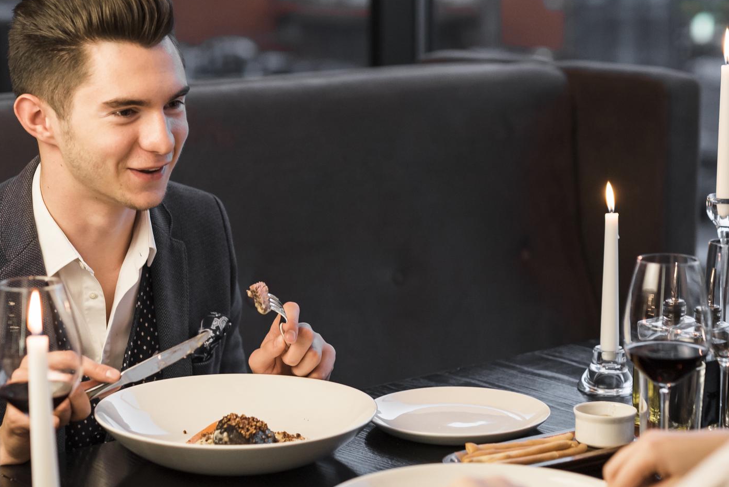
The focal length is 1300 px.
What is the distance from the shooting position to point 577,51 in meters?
4.10

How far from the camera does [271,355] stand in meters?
1.78

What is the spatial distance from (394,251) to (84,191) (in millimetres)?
1205

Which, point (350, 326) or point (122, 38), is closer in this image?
point (122, 38)

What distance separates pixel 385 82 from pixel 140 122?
1160 millimetres

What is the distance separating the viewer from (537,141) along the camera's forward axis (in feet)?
10.7

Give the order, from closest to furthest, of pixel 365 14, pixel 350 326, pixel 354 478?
pixel 354 478, pixel 350 326, pixel 365 14

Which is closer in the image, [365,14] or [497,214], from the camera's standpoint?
[497,214]

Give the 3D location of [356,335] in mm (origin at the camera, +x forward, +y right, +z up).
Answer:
(2972, -17, -211)

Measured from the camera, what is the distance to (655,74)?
122 inches

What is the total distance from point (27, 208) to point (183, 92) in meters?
0.28

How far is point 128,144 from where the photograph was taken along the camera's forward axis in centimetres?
188

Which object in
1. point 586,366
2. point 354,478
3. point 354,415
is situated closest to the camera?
point 354,478

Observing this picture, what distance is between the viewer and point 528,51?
3.83 metres

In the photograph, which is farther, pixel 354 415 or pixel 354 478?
pixel 354 415

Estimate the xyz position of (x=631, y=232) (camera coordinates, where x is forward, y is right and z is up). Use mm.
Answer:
(3213, 666, 28)

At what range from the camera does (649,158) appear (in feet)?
10.2

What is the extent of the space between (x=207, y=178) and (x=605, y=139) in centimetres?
107

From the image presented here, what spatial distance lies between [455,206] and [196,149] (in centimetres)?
72

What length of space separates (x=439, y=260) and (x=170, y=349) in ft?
4.36

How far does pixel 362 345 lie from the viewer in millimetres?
2986

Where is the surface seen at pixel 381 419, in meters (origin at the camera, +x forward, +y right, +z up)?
(1.66, 0.02, -0.23)

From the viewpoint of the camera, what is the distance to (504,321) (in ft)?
10.6
